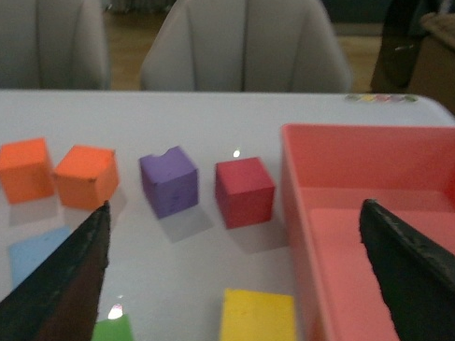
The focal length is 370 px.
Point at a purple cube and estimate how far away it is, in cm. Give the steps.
Position in the image: (168, 175)
Edge pixels: (162, 155), (180, 210)
Span in pixels = √((180 - 162)² + (210 - 155)²) = 58 px
Physical span ≈ 7.5 cm
Depth = focal length × physical span / span in pixels = 370 × 7.5 / 58 = 47.8 cm
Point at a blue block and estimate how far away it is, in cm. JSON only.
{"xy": [27, 254], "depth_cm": 38.7}
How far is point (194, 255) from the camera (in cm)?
42.9
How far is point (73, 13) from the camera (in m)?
0.91
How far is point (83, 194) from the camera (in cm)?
47.7
